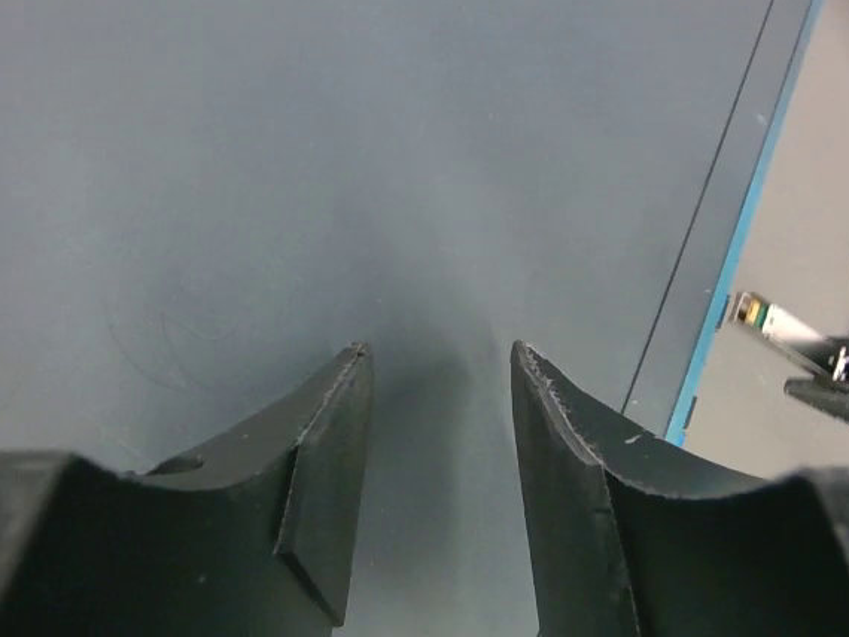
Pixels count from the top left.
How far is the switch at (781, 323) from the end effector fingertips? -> 6.3 in
